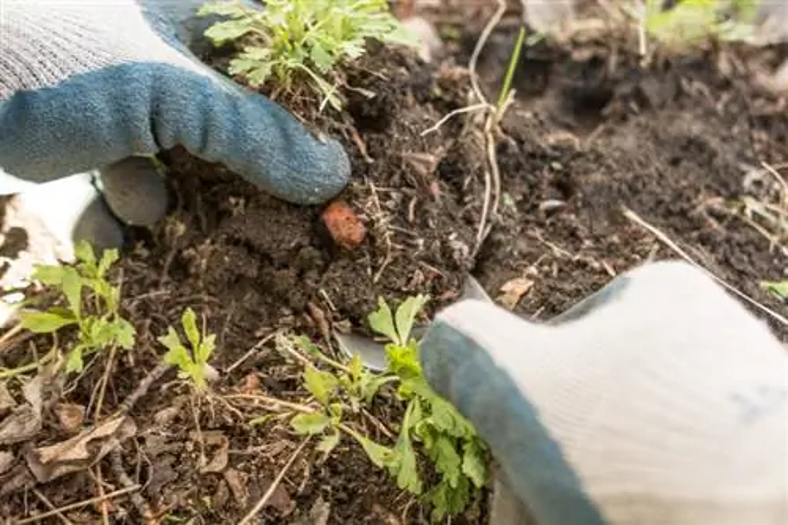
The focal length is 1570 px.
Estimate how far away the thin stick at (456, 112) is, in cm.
49.9
